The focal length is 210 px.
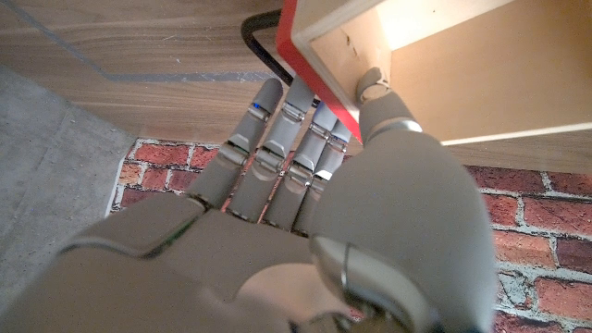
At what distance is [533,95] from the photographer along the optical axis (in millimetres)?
123

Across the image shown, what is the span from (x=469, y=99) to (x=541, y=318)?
0.48 metres

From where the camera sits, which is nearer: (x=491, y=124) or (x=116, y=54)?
(x=491, y=124)

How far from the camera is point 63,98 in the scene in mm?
483

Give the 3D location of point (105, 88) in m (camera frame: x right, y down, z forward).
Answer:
(-0.385, -0.157, 0.408)

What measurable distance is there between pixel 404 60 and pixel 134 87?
0.46 m

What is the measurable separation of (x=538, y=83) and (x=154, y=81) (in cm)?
47.3

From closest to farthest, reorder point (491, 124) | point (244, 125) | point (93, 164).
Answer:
point (244, 125) < point (491, 124) < point (93, 164)

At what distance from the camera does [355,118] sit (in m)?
0.12

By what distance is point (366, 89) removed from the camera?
0.322ft

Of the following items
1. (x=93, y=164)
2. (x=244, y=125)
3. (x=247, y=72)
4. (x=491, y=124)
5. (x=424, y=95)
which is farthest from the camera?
(x=93, y=164)

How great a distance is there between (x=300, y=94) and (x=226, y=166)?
54mm

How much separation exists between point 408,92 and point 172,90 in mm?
392

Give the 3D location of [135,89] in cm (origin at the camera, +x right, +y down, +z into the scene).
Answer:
(-31.4, -14.9, 39.3)

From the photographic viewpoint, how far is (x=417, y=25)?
15.9 centimetres

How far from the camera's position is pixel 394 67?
17.3 centimetres

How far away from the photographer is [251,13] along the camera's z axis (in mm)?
220

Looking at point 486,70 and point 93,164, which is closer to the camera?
point 486,70

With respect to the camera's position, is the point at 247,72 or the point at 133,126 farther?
the point at 133,126

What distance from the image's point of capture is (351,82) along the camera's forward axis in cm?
10.4

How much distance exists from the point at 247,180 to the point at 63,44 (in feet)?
1.44

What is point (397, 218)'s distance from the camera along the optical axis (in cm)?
4.5

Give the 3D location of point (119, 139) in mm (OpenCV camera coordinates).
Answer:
(-538, -95, 614)
